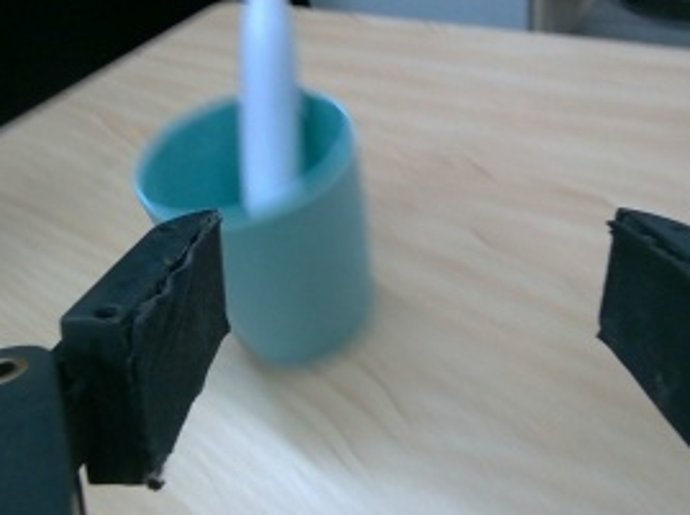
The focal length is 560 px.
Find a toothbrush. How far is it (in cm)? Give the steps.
Pixel: (270, 96)
Edge pixels: (242, 57), (296, 57)
Apparent size = 296 - 242 = 54 px
Physical size ≈ 2.1 cm
Distance from the camera = focal length * physical size / apparent size = 560 * 2.1 / 54 = 21.8 cm
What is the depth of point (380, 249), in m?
0.304
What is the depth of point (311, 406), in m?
0.239
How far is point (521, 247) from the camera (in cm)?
28.8
